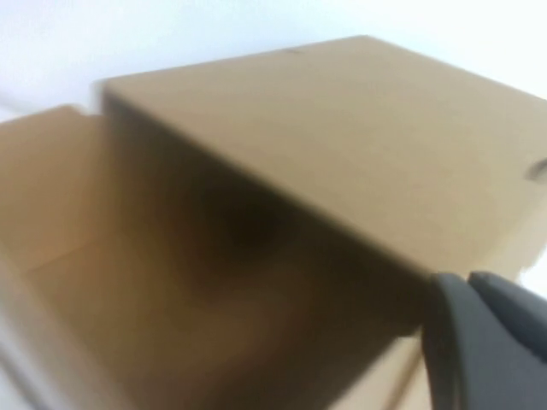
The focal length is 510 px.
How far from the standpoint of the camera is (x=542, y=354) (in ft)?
0.26

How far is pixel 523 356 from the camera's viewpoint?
0.07 metres

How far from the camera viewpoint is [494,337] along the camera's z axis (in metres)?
0.08

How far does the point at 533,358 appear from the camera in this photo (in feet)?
0.24

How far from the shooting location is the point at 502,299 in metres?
0.10

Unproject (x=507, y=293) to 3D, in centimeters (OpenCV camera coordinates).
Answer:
(4.6, 1.6, 9.9)

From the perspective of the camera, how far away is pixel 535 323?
87mm

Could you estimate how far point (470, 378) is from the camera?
0.07m

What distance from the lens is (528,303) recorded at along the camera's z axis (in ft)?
0.31

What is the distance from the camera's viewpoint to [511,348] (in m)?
0.08
